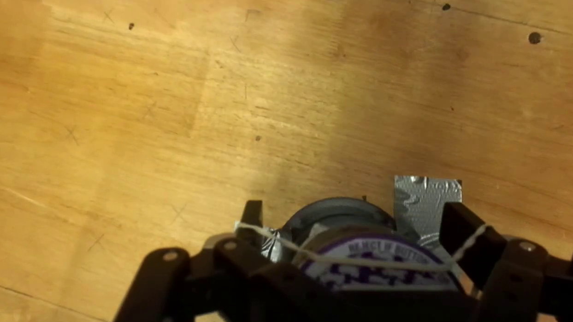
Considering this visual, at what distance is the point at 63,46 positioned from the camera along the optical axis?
0.936 feet

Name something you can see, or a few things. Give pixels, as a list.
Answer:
- purple-and-white lid (375, 275)

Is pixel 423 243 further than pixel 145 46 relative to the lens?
No

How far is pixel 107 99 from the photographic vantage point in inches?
10.87

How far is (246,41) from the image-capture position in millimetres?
273

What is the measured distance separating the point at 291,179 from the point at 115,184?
138mm

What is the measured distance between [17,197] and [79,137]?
2.67 inches

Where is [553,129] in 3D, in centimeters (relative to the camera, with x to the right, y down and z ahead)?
(19.6, -2.3, 24.7)

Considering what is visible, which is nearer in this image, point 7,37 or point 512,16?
point 512,16

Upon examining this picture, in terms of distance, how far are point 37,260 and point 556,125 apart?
1.329ft

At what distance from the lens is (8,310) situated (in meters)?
0.26

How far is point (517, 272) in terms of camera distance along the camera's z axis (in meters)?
0.09

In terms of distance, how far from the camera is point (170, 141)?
0.878 ft

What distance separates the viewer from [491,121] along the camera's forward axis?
251mm

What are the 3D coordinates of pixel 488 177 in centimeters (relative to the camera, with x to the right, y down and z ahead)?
(14.7, 1.2, 24.6)

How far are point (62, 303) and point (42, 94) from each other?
0.17m

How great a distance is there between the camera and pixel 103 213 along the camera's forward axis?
264mm
